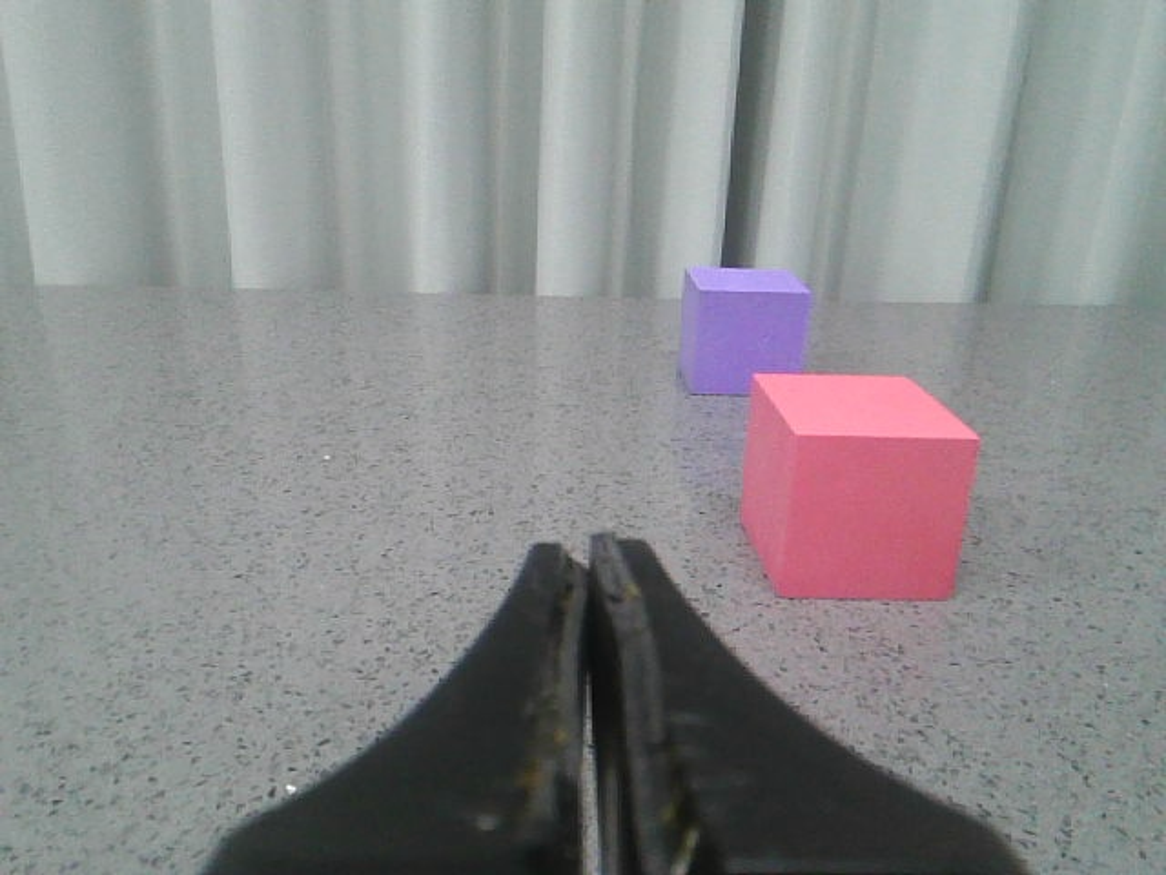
Question: How do the pinkish-red cube at (860,465) and the purple cube at (742,314) compare, which is closer to the camera?
Answer: pinkish-red cube

Question: Determine whether the pinkish-red cube at (860,465) is wider than 5 centimeters. Yes or no?
Answer: yes

